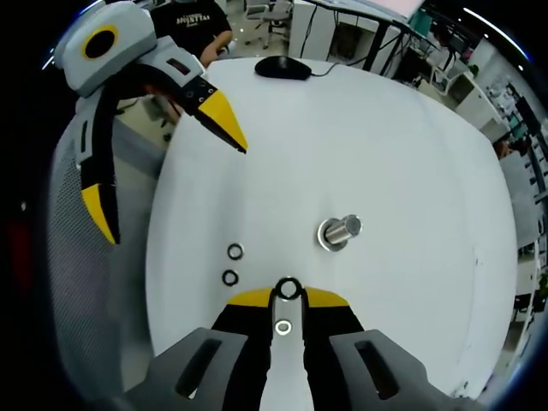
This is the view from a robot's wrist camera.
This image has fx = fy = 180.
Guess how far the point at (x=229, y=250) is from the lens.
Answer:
191 mm, roughly.
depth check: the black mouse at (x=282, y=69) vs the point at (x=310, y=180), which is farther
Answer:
The farther one is the black mouse at (x=282, y=69).
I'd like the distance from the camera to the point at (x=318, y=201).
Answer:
The point at (x=318, y=201) sits about 212 mm away.
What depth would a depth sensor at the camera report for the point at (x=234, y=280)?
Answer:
The depth is 182 mm.
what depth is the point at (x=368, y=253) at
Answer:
196 mm, roughly.
